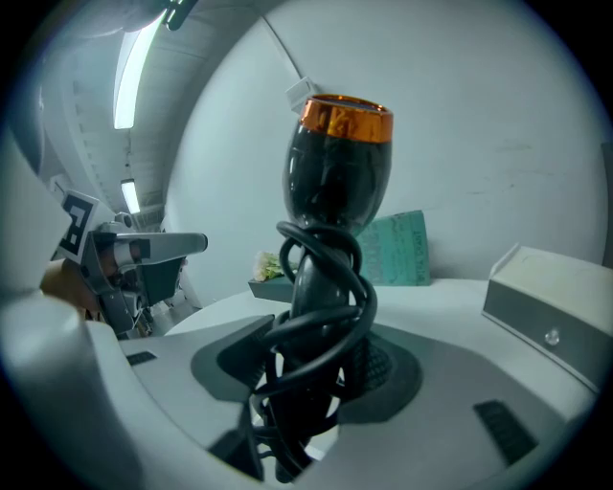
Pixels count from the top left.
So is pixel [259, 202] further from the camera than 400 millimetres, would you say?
yes
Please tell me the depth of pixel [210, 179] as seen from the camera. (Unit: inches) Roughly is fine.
30 inches
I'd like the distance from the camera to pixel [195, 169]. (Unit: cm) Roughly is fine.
87 centimetres
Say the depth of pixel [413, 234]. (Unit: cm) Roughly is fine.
26 centimetres
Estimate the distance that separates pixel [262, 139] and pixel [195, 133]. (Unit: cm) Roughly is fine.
86 centimetres
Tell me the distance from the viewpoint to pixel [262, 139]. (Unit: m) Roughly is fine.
0.46 metres
